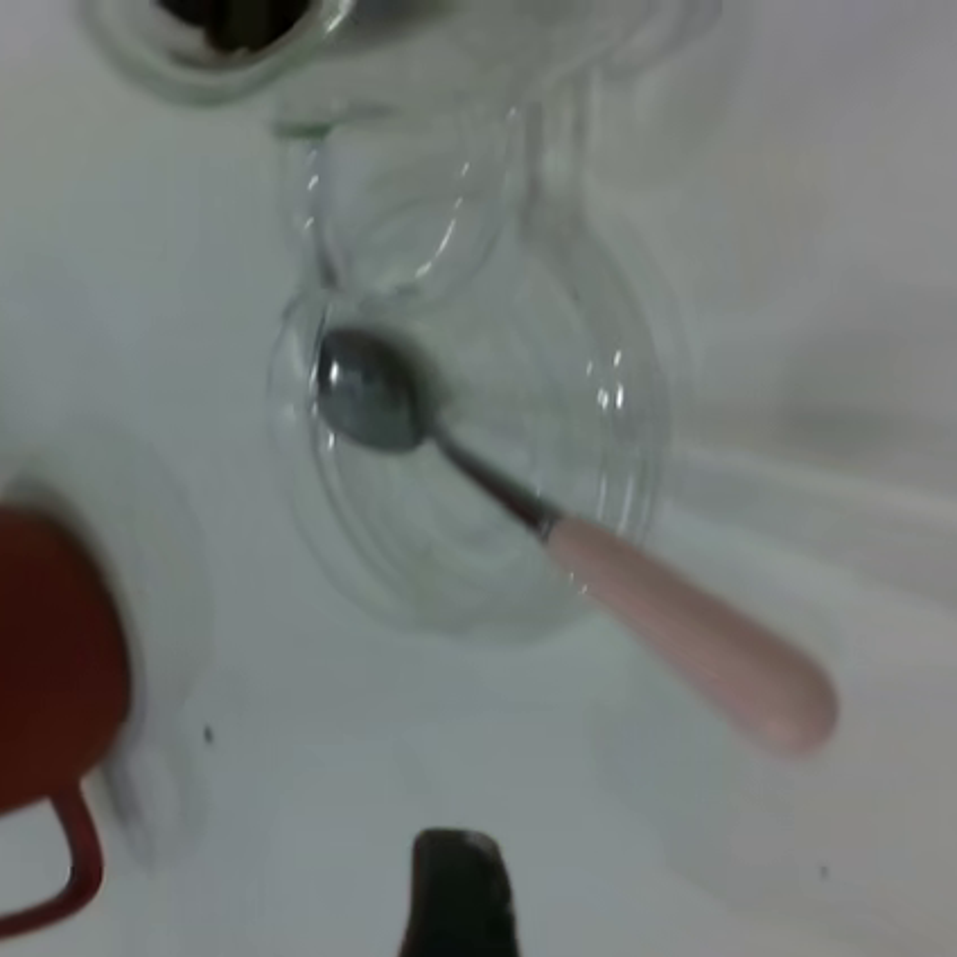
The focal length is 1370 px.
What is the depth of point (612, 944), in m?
0.280
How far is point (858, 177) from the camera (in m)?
0.201
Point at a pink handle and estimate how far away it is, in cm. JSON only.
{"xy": [773, 689], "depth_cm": 17.9}
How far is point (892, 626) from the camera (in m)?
0.215
